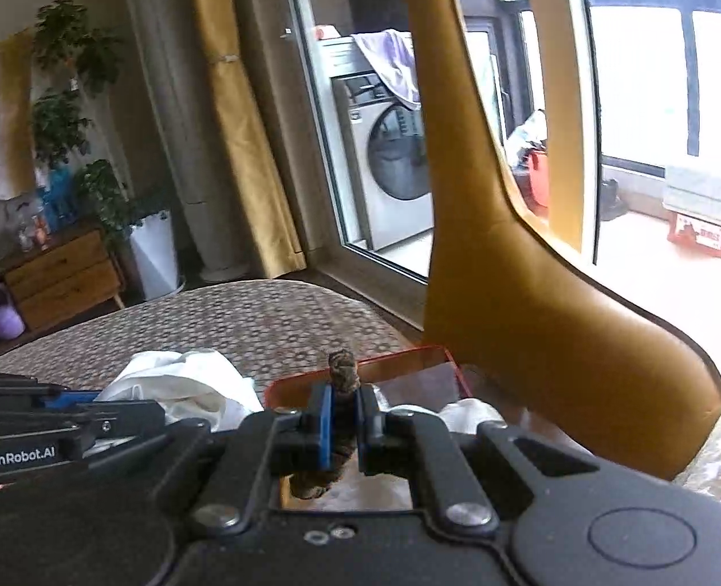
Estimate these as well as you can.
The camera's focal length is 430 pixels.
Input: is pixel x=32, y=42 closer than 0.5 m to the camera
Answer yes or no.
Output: no
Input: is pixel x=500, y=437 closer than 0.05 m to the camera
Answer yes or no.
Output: no
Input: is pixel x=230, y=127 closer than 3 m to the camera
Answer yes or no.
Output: yes
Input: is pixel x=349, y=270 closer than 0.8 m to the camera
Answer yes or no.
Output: no
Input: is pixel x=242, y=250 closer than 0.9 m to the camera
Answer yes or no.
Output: no
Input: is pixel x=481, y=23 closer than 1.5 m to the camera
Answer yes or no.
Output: no
